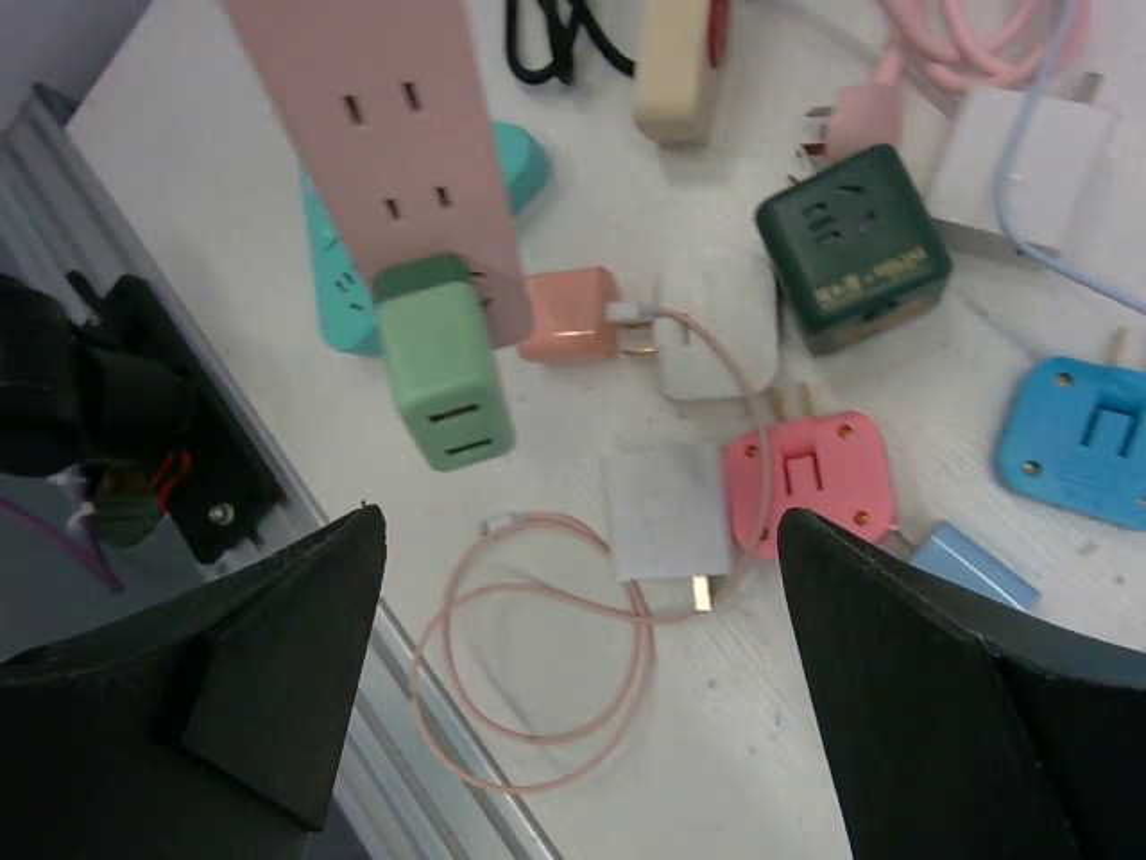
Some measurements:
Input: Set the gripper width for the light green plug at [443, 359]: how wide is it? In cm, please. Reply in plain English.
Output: To grasp the light green plug at [443, 359], the gripper must open about 2.5 centimeters.
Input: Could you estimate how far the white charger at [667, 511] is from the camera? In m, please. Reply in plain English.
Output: From where the picture was taken, the white charger at [667, 511] is about 0.300 meters away.
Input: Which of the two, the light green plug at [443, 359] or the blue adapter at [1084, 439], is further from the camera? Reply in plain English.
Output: Between the light green plug at [443, 359] and the blue adapter at [1084, 439], the greater distance from the camera belongs to the blue adapter.
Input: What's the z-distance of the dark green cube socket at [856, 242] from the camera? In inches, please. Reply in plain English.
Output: The distance from the camera to the dark green cube socket at [856, 242] is 10.1 inches.
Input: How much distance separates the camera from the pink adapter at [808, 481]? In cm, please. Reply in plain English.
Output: In camera coordinates, the pink adapter at [808, 481] has a depth of 28.8 centimeters.
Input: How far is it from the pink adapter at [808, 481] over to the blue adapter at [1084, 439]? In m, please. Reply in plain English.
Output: The actual distance between the pink adapter at [808, 481] and the blue adapter at [1084, 439] is close to 0.101 meters.
